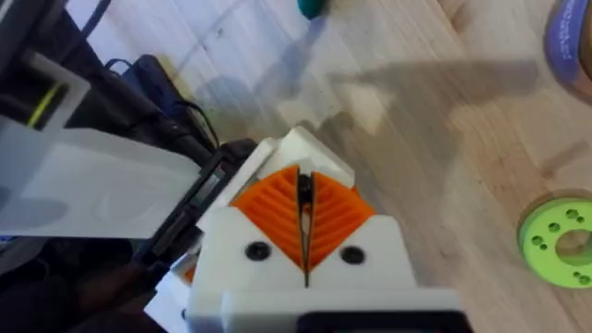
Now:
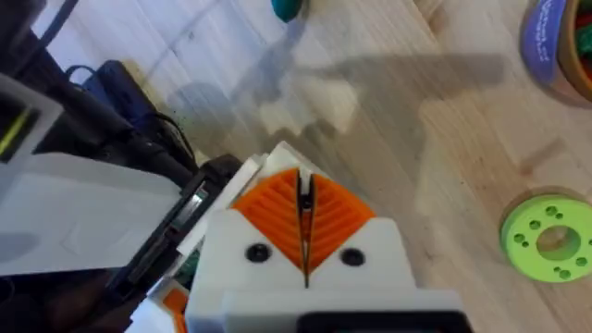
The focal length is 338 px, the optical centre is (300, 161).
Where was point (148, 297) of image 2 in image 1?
[171, 270]
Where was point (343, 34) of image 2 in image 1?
[365, 32]
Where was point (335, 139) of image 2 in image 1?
[353, 133]
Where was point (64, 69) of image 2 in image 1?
[103, 62]
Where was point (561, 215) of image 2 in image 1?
[583, 219]
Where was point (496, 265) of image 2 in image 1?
[513, 268]
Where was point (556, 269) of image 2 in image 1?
[575, 274]
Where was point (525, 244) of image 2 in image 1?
[544, 247]
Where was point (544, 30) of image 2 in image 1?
[567, 28]
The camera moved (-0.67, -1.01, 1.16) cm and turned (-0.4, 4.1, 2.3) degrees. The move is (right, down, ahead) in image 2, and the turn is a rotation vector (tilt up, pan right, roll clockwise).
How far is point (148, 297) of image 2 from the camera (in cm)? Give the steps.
Same point in image 1: (171, 270)
Lens distortion: small
Without the rotation = (171, 270) rotated by (0.4, -4.1, -2.3) degrees = (147, 276)
Disparity in y = 276 − 297 = -21 px
Pixels from centre = 276 − 161 = 115 px
Depth = (focal length × move down − pixels from centre × move ahead) / disparity = (338 × (-1.01) − 115 × 1.16) / (-21) = (-341.38 − 133.4) / (-21) = -474.78 / (-21) = 22.6 cm
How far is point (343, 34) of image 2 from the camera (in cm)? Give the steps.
Same point in image 1: (365, 32)
Lens distortion: small
Without the rotation = (365, 32) rotated by (0.4, -4.1, -2.3) degrees = (335, 29)
Disparity in x = 335 − 343 = -8 px, too small to triangulate
Estimated depth ≈ 33.5 cm
